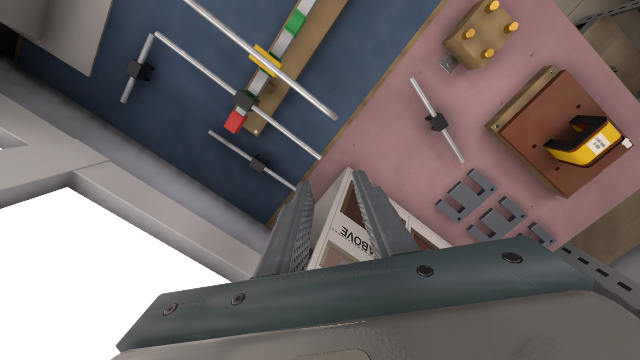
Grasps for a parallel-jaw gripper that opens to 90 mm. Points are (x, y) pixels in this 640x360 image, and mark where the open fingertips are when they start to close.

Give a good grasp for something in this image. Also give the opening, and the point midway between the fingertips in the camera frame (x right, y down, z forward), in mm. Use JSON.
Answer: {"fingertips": [[132, 58], [157, 80]], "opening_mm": 48, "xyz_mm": [-293, -186, 377]}

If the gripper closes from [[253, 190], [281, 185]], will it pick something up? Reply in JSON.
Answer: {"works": false, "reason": "misses"}

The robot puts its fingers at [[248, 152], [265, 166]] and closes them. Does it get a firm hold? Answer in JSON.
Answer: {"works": false, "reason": "too_narrow"}

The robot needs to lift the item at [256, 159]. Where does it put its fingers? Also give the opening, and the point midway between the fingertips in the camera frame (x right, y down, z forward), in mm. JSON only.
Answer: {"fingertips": [[245, 170], [264, 144]], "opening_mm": 66, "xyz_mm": [-122, -42, 422]}

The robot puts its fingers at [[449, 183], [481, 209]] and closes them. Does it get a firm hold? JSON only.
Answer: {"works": true}

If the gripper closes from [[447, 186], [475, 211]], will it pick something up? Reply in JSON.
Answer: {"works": true}

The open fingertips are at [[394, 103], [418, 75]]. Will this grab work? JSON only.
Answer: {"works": false, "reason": "off_balance"}

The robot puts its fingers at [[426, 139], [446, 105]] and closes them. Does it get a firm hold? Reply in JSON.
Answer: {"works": true}

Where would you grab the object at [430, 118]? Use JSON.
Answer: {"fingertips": [[423, 128], [444, 113]]}

